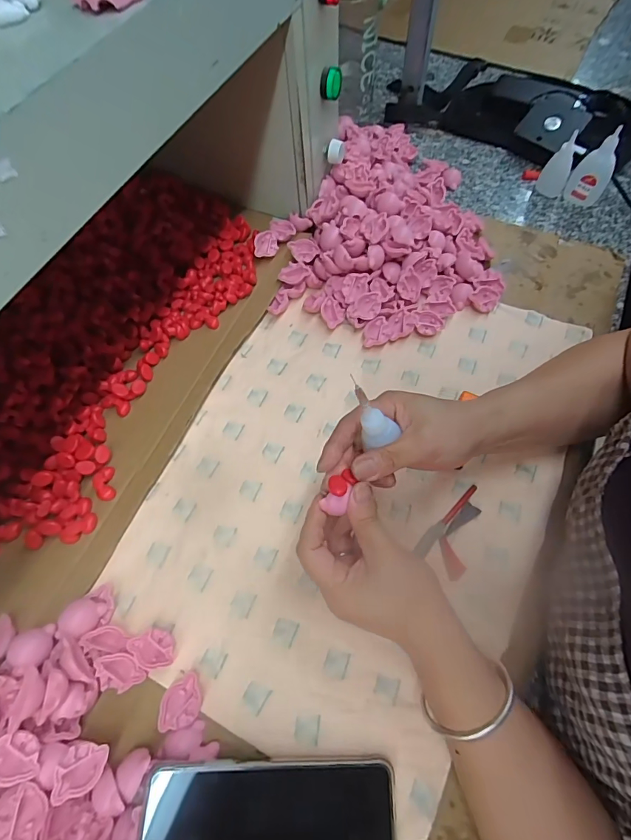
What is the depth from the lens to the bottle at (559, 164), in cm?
54.3
